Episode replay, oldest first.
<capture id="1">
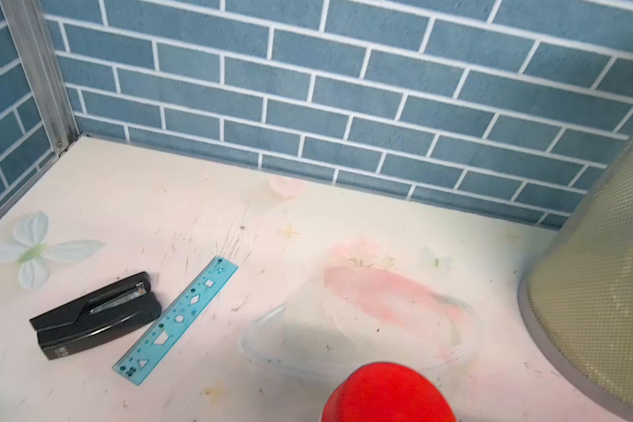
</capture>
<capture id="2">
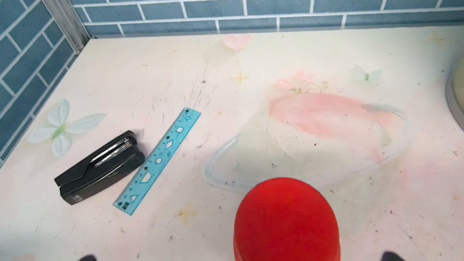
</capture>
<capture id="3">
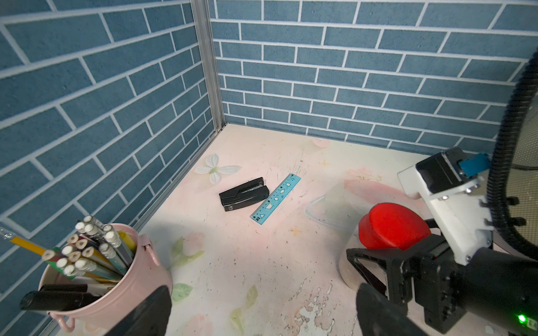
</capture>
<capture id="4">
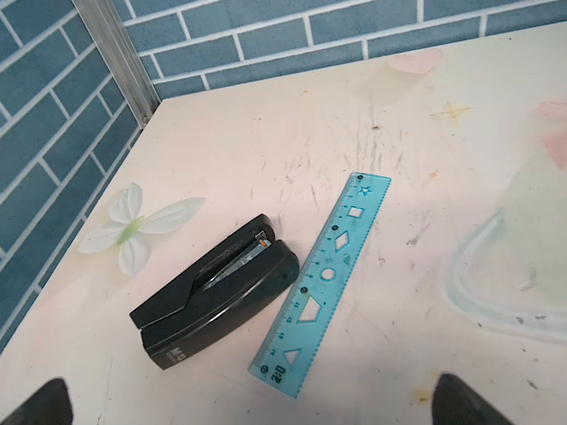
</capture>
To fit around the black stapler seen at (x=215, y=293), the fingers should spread 4.5 centimeters.
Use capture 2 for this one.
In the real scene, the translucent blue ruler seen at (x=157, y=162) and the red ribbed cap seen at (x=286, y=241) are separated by 24.1 centimeters, point to point.
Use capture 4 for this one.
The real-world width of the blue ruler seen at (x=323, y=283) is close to 2.7 centimeters.
